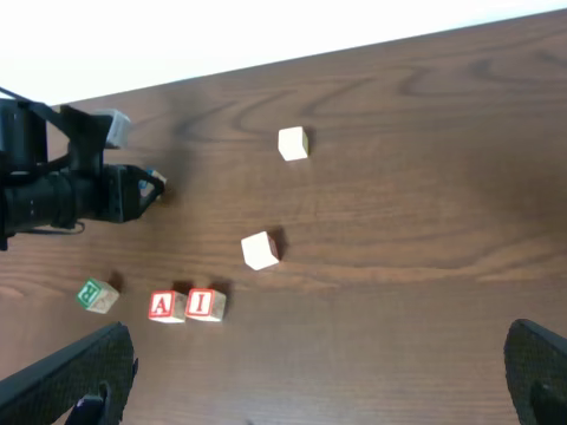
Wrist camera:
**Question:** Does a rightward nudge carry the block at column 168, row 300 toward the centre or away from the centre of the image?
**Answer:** toward the centre

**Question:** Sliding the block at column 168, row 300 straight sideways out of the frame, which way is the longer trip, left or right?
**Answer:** right

